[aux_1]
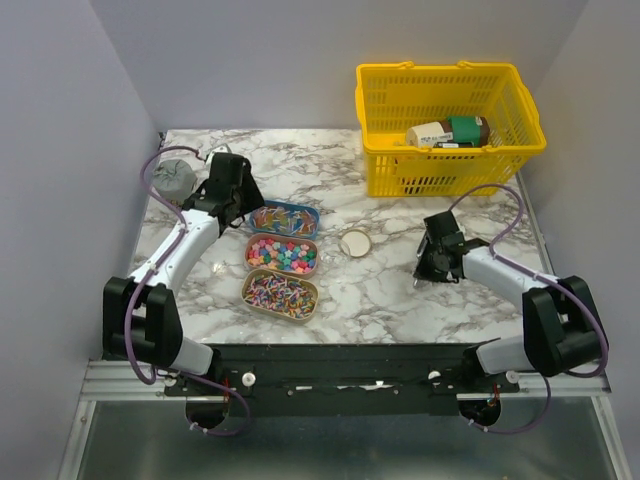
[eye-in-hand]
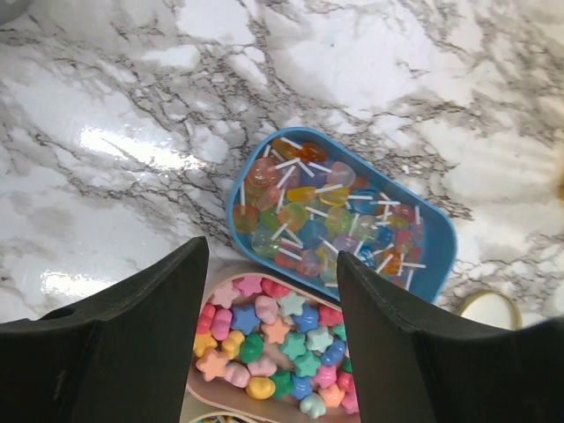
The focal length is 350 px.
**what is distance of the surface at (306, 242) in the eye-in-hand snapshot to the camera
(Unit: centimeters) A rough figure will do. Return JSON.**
{"answer_cm": 28}

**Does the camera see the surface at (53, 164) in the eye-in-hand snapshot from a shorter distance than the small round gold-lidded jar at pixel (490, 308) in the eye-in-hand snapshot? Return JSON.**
{"answer": true}

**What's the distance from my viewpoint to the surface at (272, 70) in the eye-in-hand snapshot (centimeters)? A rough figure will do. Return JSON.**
{"answer_cm": 28}

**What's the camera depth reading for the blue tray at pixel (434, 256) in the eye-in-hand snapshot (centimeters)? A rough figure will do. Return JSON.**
{"answer_cm": 30}

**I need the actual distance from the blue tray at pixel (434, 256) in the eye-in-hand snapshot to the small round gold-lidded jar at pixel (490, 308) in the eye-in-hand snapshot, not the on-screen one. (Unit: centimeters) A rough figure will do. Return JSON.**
{"answer_cm": 11}

